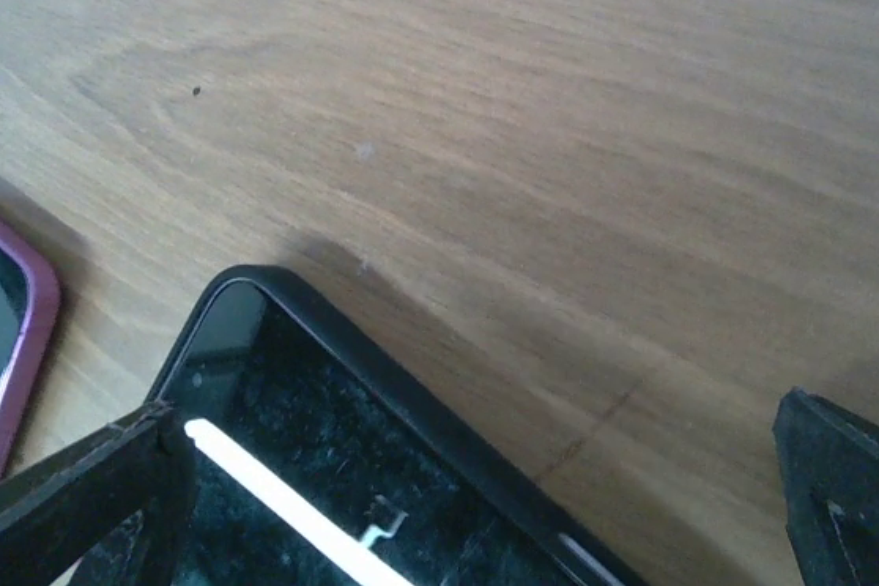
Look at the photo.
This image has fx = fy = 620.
To tap the purple phone at pixel (14, 279) on the edge farthest from the gripper, which edge should the gripper aim for, right or left as seen by the camera?
=> Left.
Relative to the purple phone at pixel (14, 279), does the gripper go toward or away from it when sliding slightly right in the camera's view?
=> Away from.
